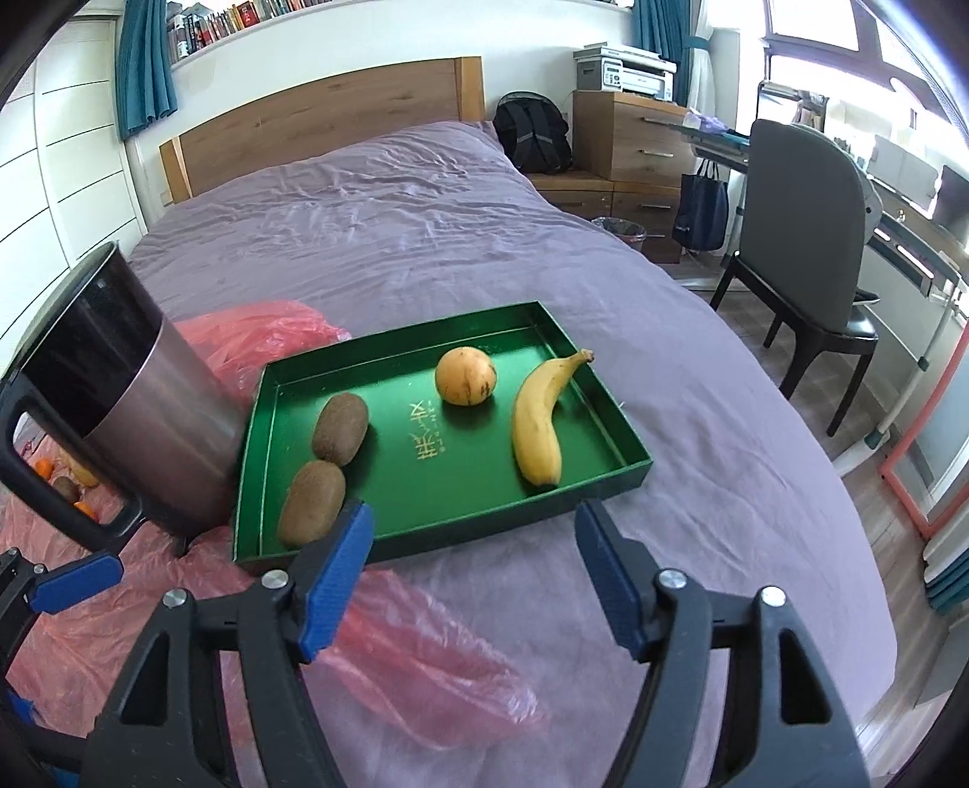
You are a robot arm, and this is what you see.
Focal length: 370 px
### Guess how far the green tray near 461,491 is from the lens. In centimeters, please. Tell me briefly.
Looks like 26.2 cm.

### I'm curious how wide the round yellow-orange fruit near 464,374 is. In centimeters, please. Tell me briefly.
Roughly 5.2 cm.

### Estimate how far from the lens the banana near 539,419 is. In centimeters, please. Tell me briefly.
Estimated at 26.9 cm.

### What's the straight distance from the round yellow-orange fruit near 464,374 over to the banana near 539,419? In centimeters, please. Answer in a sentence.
That's roughly 7.3 cm.

